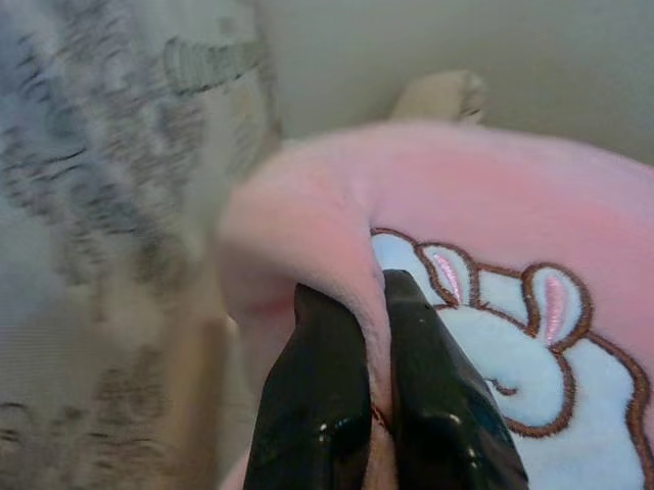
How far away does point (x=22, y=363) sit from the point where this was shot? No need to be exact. Roughly 21 centimeters
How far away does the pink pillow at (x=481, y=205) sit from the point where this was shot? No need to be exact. Roughly 12 centimeters
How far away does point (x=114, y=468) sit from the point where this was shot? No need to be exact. Roughly 26 centimeters
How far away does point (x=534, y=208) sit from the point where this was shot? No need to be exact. Roughly 12 centimeters
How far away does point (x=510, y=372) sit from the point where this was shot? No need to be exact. Roughly 9 centimeters
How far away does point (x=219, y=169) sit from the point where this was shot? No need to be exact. Roughly 61 centimeters
